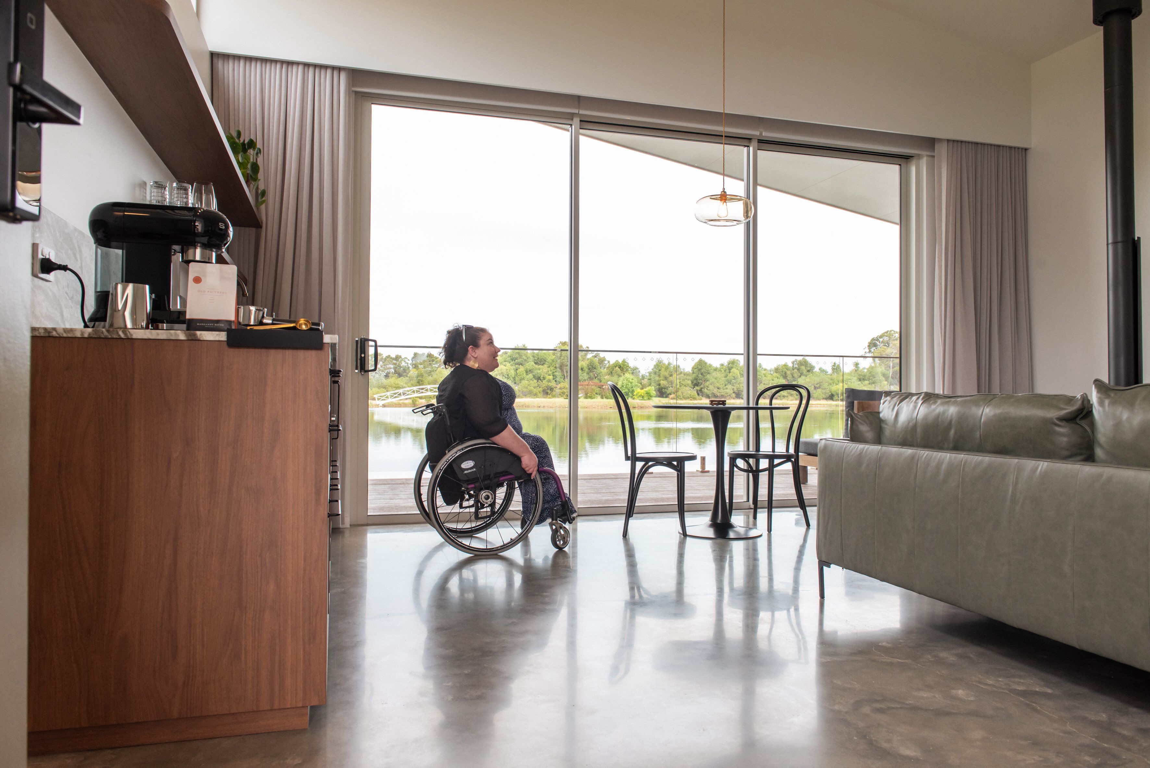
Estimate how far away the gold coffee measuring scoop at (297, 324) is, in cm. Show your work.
Edge pixels: (248, 326), (311, 327)
Real span ≈ 15.5 cm
Apparent span = √((311 - 248)² + (327 - 326)²) = 63 px
Focal length ≈ 710 px
Distance from the camera = focal length · real span / apparent span = 710 · 15.5 / 63 = 174.7 cm
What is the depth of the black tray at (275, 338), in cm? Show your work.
Edge pixels: (226, 337), (323, 339)
Real span ≈ 21.4 cm
Apparent span = √((323 - 226)² + (339 - 337)²) = 97 px
Distance from the camera = focal length · real span / apparent span = 710 · 21.4 / 97 = 156.6 cm
